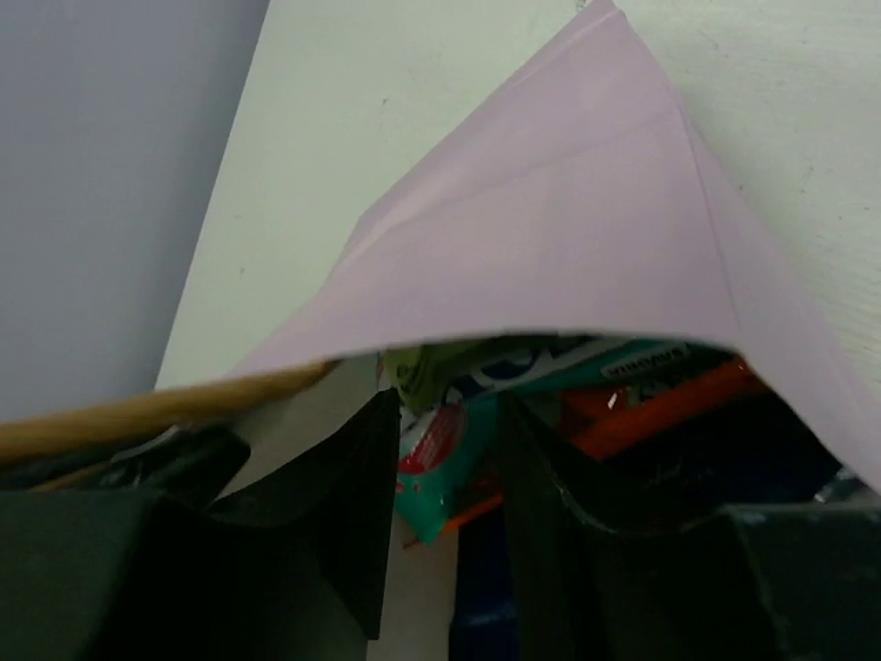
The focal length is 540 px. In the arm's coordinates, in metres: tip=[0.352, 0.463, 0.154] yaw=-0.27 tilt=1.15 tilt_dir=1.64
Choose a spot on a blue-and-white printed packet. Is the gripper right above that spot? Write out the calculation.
Blue-and-white printed packet: pixel (508, 364)
Spot straight below the gripper: (485, 406)
Offset right in the image ≈ 0.010 m
Offset up in the image ≈ 0.012 m
Image right, in the arm's axes = (cos(yaw), sin(yaw)) = (cos(-0.27), sin(-0.27)) = (0.964, -0.267)
Image up, in the arm's axes = (-sin(yaw), cos(yaw)) = (0.267, 0.964)
Move = offset right · image right + offset up · image up = 0.010 · (0.964, -0.267) + 0.012 · (0.267, 0.964) = (0.013, 0.009) m
Target = tip + move = (0.352, 0.463) + (0.013, 0.009) = (0.365, 0.472) m
Distance to move = √(0.013² + 0.009²) = 0.016 m
Lined up (within 0.02 m)? 0.016 < 0.02, so yes
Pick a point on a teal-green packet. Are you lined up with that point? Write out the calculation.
Teal-green packet: pixel (448, 475)
Spot straight below the gripper: (485, 406)
Offset right in the image ≈ -0.016 m
Offset up in the image ≈ -0.021 m
Image right, in the arm's axes = (cos(yaw), sin(yaw)) = (cos(-0.27), sin(-0.27)) = (0.964, -0.267)
Image up, in the arm's axes = (-sin(yaw), cos(yaw)) = (0.267, 0.964)
Move = offset right · image right + offset up · image up = -0.016 · (0.964, -0.267) + (-0.021) · (0.267, 0.964) = (-0.021, -0.016) m
Target = tip + move = (0.352, 0.463) + (-0.021, -0.016) = (0.331, 0.447) m
Distance to move = √((-0.021)² + (-0.016)²) = 0.026 m
Lined up (within 0.02 m)? 0.026 ≥ 0.02, so no
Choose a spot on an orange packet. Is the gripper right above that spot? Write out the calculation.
Orange packet: pixel (662, 398)
Spot straight below the gripper: (485, 406)
Offset right in the image ≈ 0.051 m
Offset up in the image ≈ 0.002 m
Image right, in the arm's axes = (cos(yaw), sin(yaw)) = (cos(-0.27), sin(-0.27)) = (0.964, -0.267)
Image up, in the arm's axes = (-sin(yaw), cos(yaw)) = (0.267, 0.964)
Move = offset right · image right + offset up · image up = 0.051 · (0.964, -0.267) + 0.002 · (0.267, 0.964) = (0.050, -0.012) m
Target = tip + move = (0.352, 0.463) + (0.050, -0.012) = (0.402, 0.451) m
Distance to move = √(0.050² + (-0.012)²) = 0.051 m
Lined up (within 0.02 m)? 0.051 ≥ 0.02, so no
